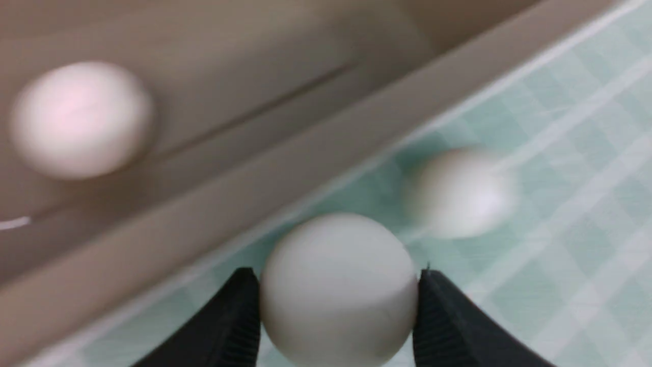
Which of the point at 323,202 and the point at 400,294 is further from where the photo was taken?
the point at 323,202

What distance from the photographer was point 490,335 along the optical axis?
84 millimetres

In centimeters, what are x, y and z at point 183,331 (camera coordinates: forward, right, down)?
(8.5, -2.7, 2.6)

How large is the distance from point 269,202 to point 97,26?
140mm

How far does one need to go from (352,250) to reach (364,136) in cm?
3.2

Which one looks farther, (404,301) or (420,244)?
(420,244)

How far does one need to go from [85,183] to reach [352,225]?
3.98 inches

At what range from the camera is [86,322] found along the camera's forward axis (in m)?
0.087

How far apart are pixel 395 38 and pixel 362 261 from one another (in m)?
0.140

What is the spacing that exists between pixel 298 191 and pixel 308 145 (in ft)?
0.041

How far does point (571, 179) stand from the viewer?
0.209 meters

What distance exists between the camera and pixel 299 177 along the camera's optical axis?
0.107m

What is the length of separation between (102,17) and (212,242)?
0.145 metres

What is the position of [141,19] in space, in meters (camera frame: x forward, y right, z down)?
(0.198, -0.080, -0.073)

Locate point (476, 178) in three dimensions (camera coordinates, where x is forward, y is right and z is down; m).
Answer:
(0.197, 0.063, -0.005)

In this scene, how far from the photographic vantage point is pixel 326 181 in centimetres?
10.8

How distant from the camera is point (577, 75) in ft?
0.772

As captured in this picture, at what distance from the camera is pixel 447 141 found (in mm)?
202

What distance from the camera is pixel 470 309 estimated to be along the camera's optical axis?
94mm

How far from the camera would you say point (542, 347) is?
6.90 inches

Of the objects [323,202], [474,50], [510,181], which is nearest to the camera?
[474,50]

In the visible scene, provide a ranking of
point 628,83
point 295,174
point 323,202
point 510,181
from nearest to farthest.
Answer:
point 295,174
point 323,202
point 510,181
point 628,83

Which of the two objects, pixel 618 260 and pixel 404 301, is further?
pixel 618 260
